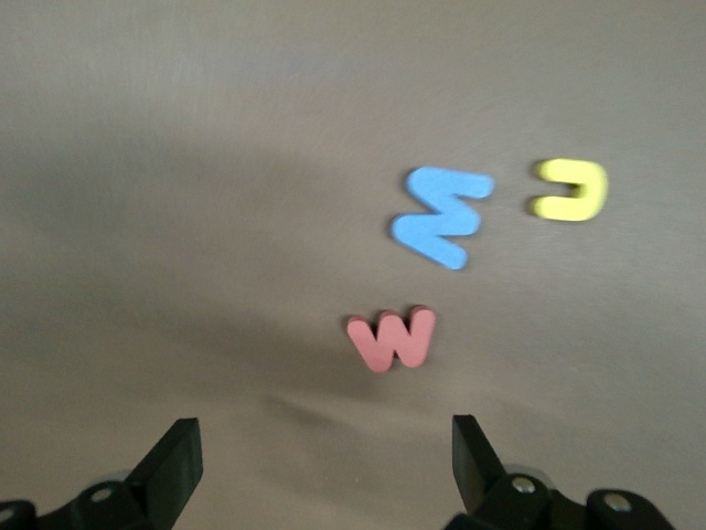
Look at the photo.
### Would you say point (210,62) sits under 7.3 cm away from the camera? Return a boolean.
False

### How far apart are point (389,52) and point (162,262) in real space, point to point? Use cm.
12.4 cm.

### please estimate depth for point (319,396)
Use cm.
18.8 cm.

